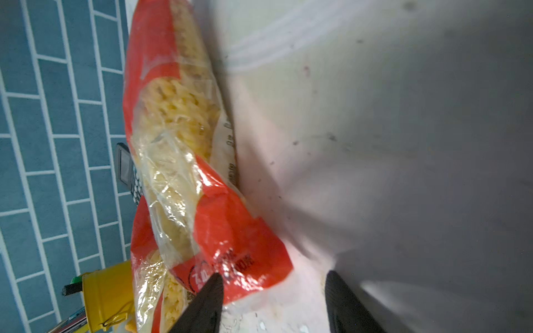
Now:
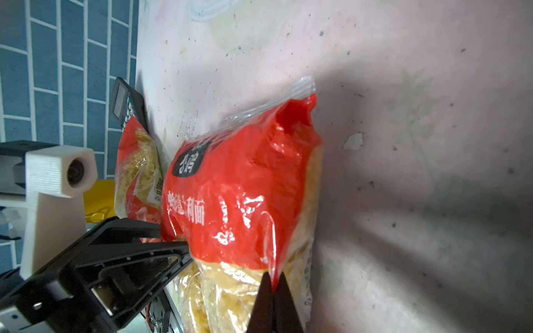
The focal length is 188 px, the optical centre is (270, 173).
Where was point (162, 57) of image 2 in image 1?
hidden
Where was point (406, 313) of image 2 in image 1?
out of view
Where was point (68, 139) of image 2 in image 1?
[76, 218]
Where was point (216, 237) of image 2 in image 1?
out of view
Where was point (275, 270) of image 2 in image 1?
moved
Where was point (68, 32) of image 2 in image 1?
[55, 98]
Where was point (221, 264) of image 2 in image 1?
out of view
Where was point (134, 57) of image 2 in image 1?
hidden
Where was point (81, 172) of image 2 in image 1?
moved
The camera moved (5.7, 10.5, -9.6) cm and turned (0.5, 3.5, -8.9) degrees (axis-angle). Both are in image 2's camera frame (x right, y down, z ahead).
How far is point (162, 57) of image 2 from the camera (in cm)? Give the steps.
In image 1: hidden, so can't triangulate
Depth by eye ≈ 33.5 cm
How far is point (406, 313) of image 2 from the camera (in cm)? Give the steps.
In image 1: out of view, so can't triangulate
Depth by eye ≈ 9.8 cm
